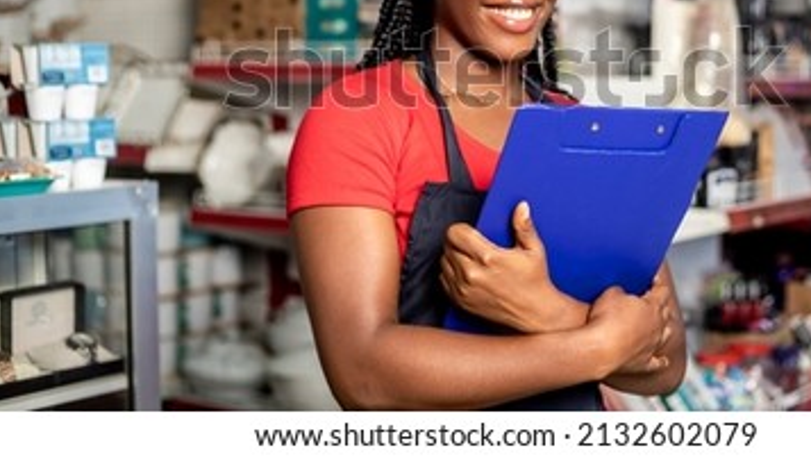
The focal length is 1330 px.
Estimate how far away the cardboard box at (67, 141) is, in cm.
244.8
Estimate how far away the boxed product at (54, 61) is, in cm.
245.9
